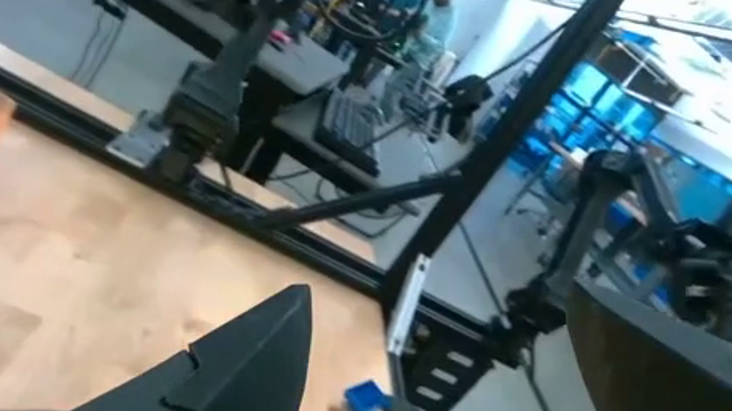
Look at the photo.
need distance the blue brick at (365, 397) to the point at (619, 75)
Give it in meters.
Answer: 4.86
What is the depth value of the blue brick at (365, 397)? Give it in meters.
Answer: 0.56
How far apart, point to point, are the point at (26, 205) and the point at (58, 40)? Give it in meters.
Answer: 2.87
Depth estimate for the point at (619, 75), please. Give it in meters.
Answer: 4.60
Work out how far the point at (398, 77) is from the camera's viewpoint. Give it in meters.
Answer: 4.23
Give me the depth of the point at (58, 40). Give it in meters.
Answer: 2.91
